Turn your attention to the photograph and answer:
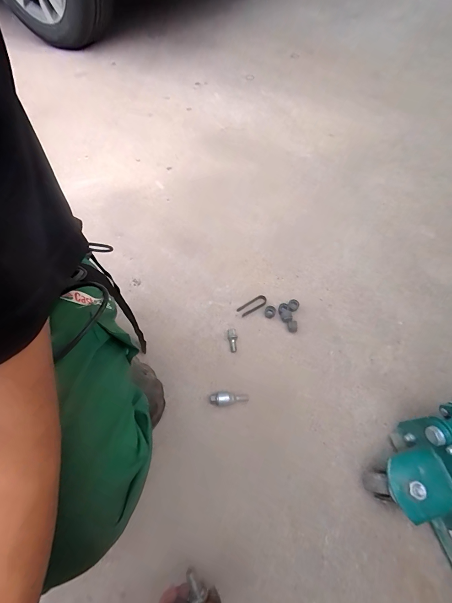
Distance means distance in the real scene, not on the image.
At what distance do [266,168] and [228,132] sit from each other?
9.48 inches

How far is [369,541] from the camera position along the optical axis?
45.2 centimetres

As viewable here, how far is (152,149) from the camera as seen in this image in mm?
1007

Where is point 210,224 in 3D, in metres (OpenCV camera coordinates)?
(-0.046, -0.226, 0.809)

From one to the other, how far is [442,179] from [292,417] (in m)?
0.97

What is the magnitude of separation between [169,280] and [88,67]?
48.29 inches

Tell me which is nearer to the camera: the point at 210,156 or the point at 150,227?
the point at 150,227

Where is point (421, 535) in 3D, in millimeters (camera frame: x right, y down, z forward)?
(323, 388, 456)

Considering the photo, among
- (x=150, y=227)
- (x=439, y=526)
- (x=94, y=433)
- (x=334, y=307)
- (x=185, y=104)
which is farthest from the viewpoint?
(x=185, y=104)

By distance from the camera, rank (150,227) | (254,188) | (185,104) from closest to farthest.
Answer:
(150,227), (254,188), (185,104)

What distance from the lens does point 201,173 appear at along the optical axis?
950mm

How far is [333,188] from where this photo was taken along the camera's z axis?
95.1 cm

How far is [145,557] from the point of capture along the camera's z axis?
1.481 ft

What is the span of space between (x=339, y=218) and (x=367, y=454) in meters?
0.65

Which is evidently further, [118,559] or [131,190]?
[131,190]

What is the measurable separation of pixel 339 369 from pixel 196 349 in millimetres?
316

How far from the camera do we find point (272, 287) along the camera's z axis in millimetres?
704

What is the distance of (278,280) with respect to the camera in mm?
712

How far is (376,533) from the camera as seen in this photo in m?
0.46

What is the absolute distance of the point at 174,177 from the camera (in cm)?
92.6

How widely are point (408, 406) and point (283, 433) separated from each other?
0.26 metres

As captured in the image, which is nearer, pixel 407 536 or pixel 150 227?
pixel 407 536

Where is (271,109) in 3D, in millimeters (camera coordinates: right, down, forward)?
(194, -828, 1187)
